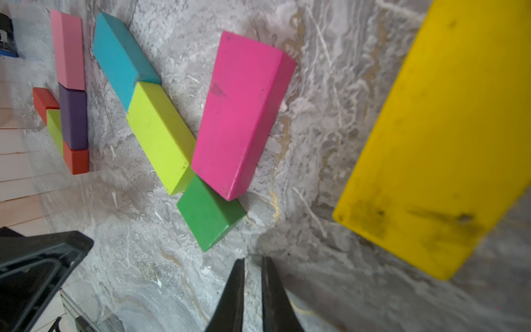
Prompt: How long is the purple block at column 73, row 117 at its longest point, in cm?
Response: Approx. 6.2 cm.

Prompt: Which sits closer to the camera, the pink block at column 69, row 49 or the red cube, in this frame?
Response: The pink block.

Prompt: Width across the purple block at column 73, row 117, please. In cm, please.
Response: Approx. 2.7 cm.

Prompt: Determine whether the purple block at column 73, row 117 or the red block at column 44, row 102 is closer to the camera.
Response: The purple block.

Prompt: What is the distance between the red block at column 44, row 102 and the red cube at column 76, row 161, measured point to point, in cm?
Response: Approx. 10.7 cm.

